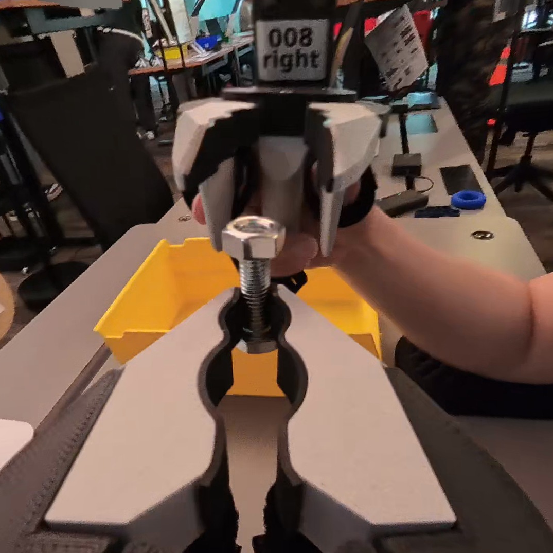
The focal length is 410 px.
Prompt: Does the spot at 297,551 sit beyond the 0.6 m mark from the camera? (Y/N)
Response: N

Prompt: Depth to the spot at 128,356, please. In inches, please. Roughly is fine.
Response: About 17 in

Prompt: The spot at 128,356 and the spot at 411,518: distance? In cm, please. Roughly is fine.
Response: About 42 cm

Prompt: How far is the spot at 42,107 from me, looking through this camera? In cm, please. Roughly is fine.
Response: About 96 cm

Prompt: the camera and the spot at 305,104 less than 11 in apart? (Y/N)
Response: Y

